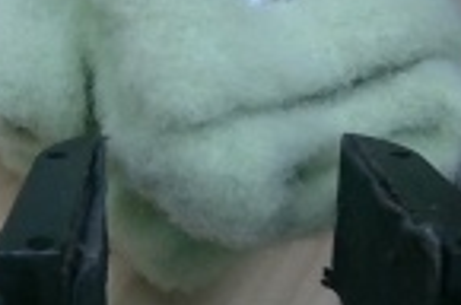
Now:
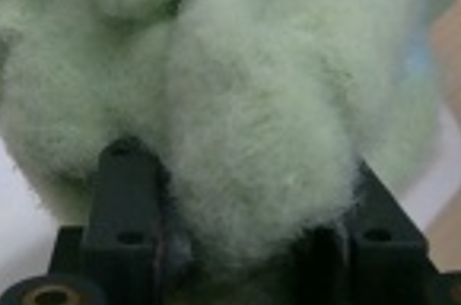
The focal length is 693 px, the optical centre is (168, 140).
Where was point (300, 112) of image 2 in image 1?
moved
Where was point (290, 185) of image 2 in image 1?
moved
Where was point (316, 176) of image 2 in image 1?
moved
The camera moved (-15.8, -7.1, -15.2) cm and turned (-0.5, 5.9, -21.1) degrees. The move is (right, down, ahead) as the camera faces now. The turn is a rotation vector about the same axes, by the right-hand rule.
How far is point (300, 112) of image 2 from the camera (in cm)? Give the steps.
Same point in image 1: it moved, so can't triangulate
Depth ≈ 7.4 cm
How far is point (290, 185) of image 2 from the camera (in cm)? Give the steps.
Same point in image 1: it moved, so can't triangulate
Depth ≈ 7.5 cm
